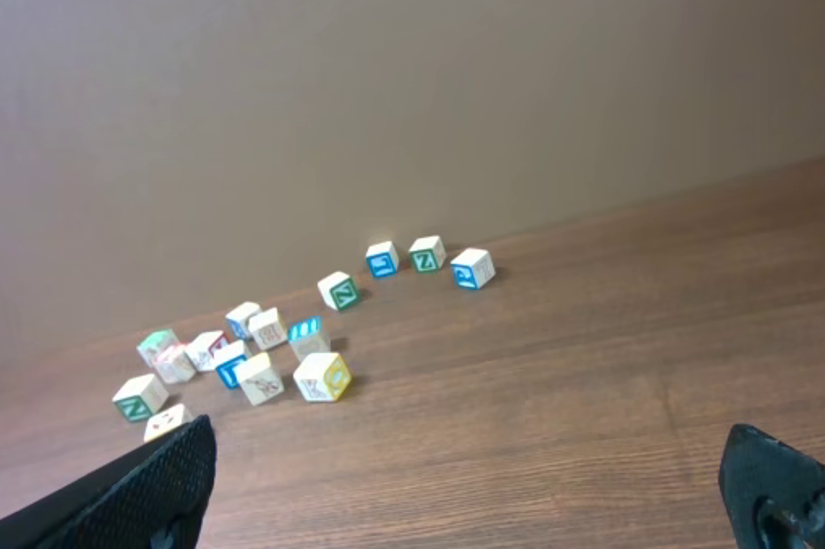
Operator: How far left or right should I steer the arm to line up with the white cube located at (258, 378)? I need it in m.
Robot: 0.186 left
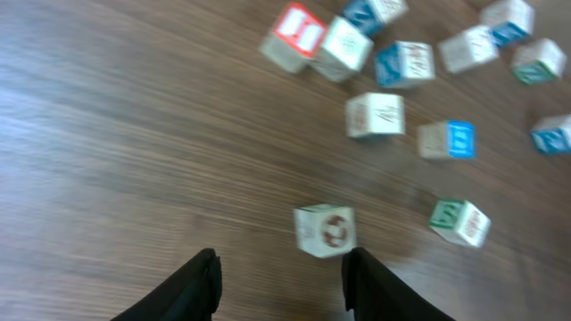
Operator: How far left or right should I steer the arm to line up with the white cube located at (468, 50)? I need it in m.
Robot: 0.167 right
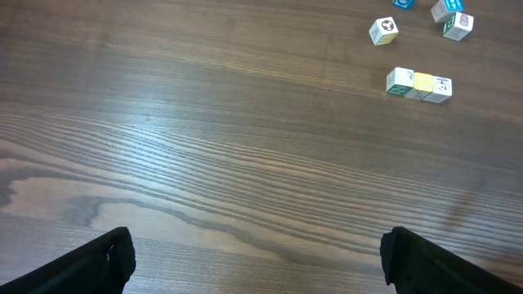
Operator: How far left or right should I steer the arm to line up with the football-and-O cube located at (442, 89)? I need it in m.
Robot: 0.279 right
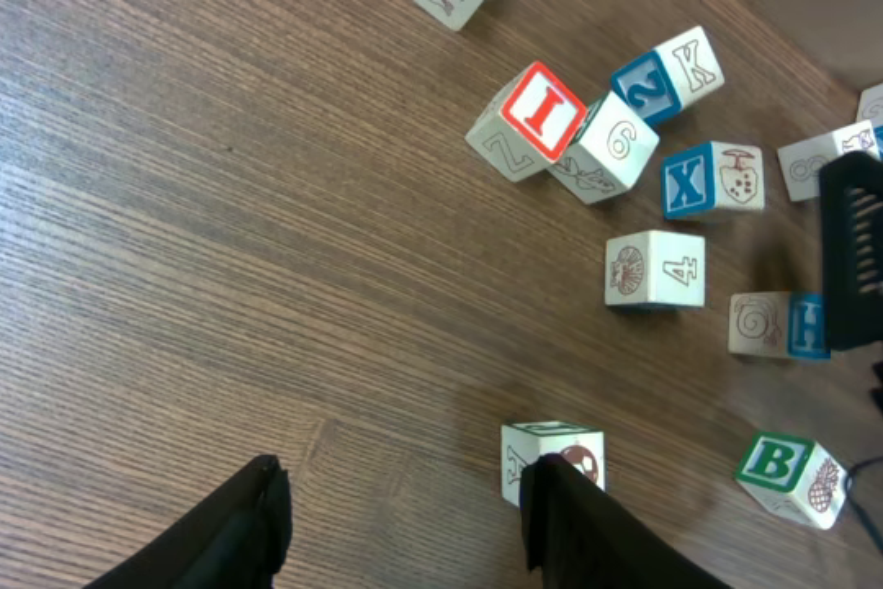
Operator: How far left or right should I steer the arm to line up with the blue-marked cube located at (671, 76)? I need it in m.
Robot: 0.111 right
